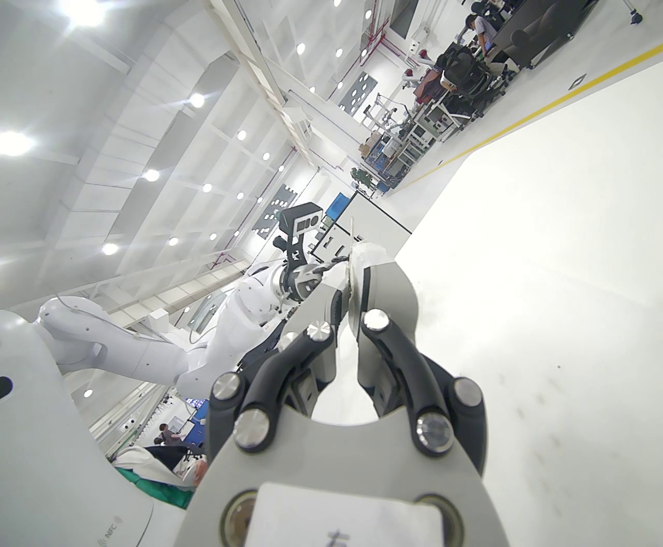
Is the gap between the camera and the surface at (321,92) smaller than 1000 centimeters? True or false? True
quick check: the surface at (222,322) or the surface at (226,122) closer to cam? The surface at (222,322)
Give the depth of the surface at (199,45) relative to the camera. 360.5 centimeters
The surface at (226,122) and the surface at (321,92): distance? 252.0 centimeters
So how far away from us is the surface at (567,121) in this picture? 33.8 centimeters
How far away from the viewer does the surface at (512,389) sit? 19.2 centimeters
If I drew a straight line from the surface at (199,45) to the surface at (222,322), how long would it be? 499.7 centimeters
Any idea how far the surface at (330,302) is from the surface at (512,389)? 18.7 centimeters
